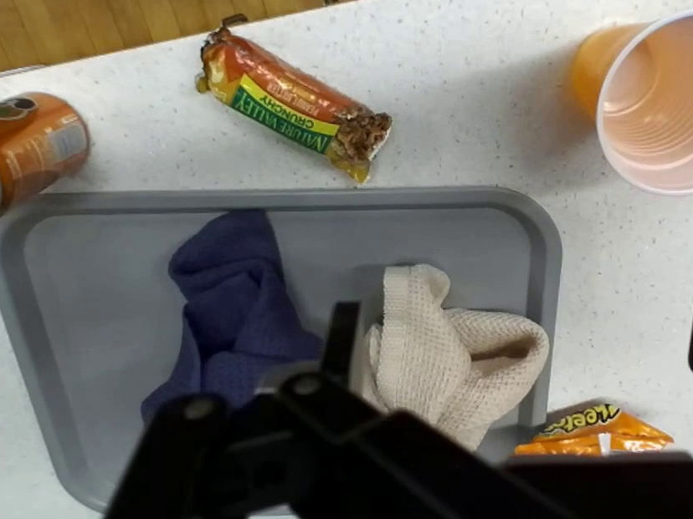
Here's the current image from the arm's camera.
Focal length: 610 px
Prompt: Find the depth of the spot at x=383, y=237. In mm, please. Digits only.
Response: 451

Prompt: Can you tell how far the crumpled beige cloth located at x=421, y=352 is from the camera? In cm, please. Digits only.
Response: 44.9

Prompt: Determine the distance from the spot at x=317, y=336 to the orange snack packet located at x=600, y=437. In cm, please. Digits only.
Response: 24.7

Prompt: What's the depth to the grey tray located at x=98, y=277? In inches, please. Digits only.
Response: 19.0

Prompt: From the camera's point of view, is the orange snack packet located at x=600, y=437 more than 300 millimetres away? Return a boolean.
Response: True

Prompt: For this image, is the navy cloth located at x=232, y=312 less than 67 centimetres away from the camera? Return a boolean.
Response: True

